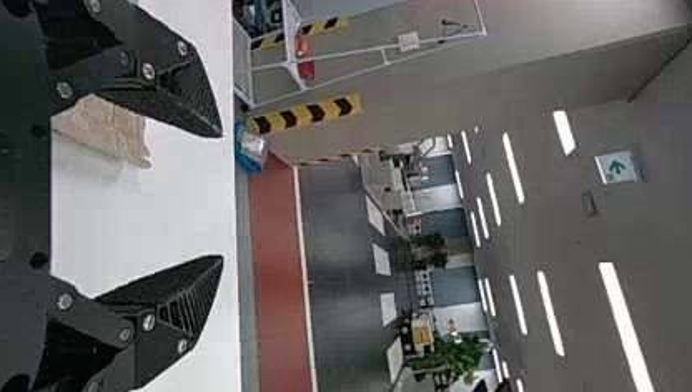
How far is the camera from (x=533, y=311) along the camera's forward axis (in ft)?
21.75

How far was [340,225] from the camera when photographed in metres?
4.66

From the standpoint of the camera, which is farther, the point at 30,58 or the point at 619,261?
the point at 619,261

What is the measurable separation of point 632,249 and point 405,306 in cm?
734.1

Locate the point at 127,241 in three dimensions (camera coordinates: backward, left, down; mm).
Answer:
(-350, 211, 44)

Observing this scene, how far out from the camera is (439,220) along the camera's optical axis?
13.58 meters

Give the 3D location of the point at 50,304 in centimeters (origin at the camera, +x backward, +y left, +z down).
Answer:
(-10.8, 8.7, 3.2)

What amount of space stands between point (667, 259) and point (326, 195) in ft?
10.33

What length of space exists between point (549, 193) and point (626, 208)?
182.7 centimetres

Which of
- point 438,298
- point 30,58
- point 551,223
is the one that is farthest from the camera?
point 438,298

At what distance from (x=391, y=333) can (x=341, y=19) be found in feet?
19.94

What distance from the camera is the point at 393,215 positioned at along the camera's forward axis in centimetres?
1125.4

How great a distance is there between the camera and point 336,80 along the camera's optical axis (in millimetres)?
2335

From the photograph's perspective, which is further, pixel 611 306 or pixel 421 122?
pixel 611 306

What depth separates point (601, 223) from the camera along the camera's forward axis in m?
3.42

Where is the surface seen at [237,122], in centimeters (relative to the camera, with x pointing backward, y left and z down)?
(-234.1, 70.2, -47.8)

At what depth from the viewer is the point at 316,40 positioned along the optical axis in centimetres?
248.7

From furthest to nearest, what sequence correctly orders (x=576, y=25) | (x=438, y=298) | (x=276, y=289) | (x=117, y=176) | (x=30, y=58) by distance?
(x=438, y=298) → (x=276, y=289) → (x=576, y=25) → (x=117, y=176) → (x=30, y=58)

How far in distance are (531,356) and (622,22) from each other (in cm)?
726.6

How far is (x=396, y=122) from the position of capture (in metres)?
2.58

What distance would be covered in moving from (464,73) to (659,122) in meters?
1.43

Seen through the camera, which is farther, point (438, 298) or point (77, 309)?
point (438, 298)

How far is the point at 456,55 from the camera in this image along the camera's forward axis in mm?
2180
